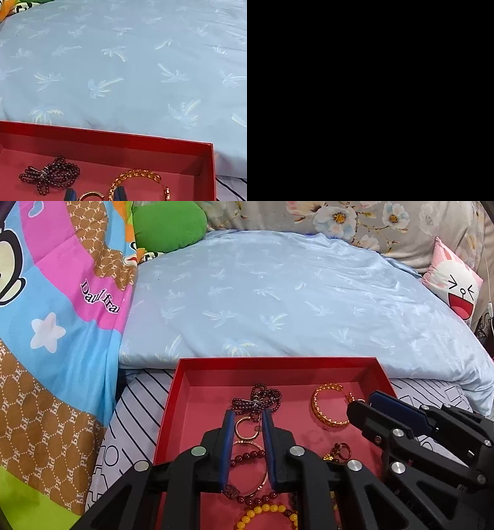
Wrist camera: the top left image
the depth at point (50, 79)? Reply in plain English.
Measured from the camera, point (50, 79) is 300 millimetres away.

quick q: point (234, 184) farther from cam than point (239, 23)?
no

Work out how far point (136, 102) is from the camera's viewpoint. Reply in plain English.
By my estimate, point (136, 102) is 254 millimetres from the camera.

How far does the camera sit from point (69, 157)? Reply in plain English.
Measured from the camera, point (69, 157) is 232 millimetres away.

